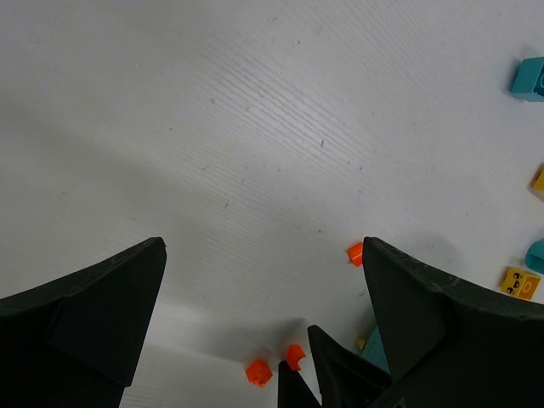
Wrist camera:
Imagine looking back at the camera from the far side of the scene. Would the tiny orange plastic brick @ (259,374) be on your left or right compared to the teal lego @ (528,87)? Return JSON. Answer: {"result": "right"}
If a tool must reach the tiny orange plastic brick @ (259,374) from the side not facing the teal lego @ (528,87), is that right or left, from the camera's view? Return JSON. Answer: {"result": "left"}
